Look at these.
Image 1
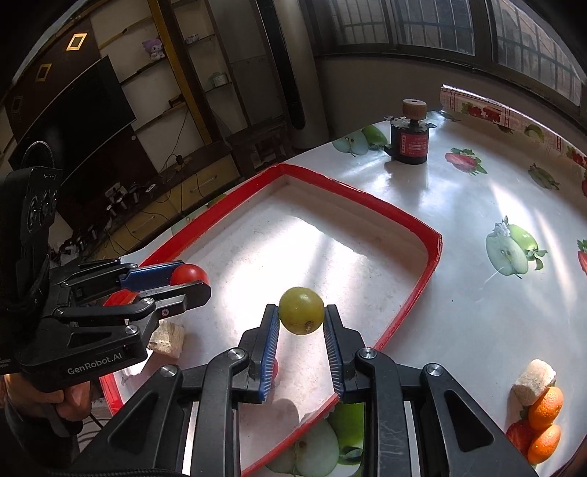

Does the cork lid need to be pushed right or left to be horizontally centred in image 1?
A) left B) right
A)
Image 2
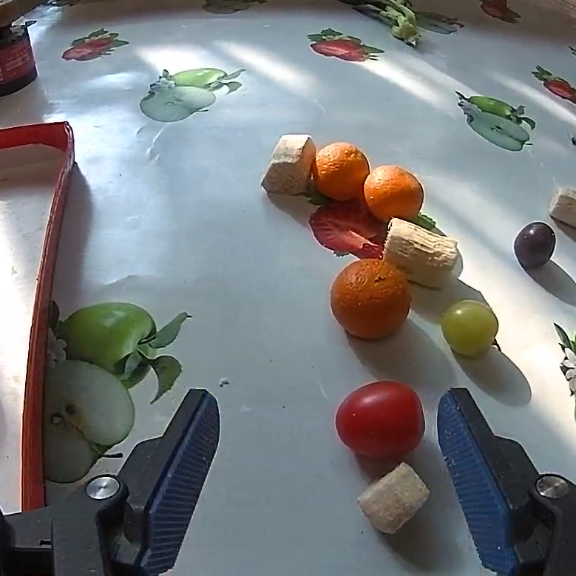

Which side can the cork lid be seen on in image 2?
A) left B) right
A)
